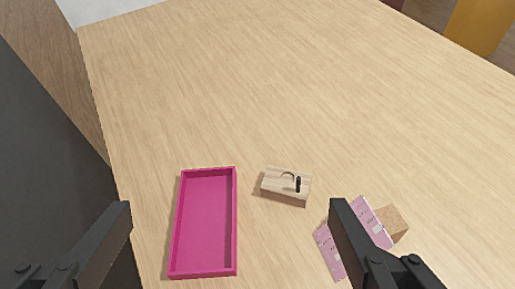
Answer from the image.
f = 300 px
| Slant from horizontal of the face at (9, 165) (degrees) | 90 |
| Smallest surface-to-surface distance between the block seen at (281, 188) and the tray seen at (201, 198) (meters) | 0.05 |
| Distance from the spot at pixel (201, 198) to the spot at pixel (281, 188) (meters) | 0.16 |
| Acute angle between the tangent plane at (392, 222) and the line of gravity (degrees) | 90 |
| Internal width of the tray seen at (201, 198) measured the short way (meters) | 0.10 |
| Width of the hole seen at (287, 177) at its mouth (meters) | 0.03 |
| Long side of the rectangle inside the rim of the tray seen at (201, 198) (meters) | 0.19 |
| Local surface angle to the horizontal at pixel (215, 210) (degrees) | 0 |
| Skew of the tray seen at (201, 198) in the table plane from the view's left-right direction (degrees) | 87 |
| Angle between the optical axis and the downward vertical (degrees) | 37 |
